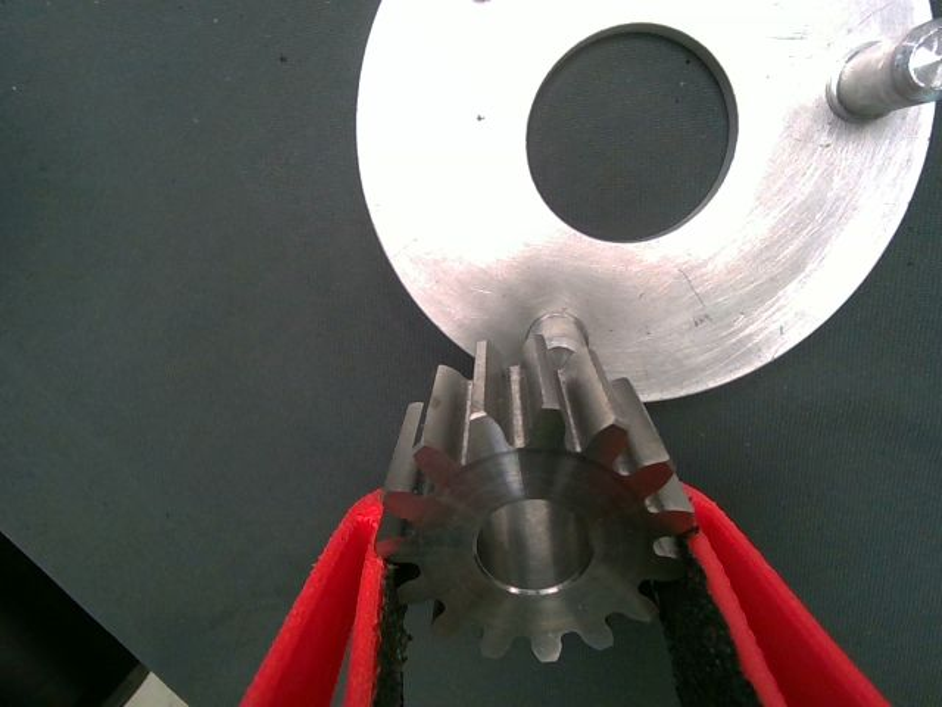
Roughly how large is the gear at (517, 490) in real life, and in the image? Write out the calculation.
True size ≈ 4.4 cm
Edge pixels: (462, 377), (592, 645)
Size in pixels = sqrt((592 - 462)^2 + (645 - 377)^2) = 298 px
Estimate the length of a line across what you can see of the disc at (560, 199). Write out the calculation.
True size ≈ 13.1 cm
Edge pixels: (367, 199), (908, 199)
Size in pixels = 908 - 367 = 541 px
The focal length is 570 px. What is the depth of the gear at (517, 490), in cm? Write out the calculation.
Distance from the camera = focal length * true size / size in pixels = 570 * 4.4 / 298 = 8.4 cm
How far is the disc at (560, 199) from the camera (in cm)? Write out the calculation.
Distance from the camera = focal length * true size / size in pixels = 570 * 13.1 / 541 = 13.8 cm
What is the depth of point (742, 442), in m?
0.159
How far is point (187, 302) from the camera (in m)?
0.165
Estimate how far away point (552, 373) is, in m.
0.083
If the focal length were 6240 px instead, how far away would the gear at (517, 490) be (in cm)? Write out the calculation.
Distance from the camera = focal length * true size / size in pixels = 6240 * 4.4 / 298 = 92.1 cm
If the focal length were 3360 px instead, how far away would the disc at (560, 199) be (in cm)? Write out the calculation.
Distance from the camera = focal length * true size / size in pixels = 3360 * 13.1 / 541 = 81.4 cm
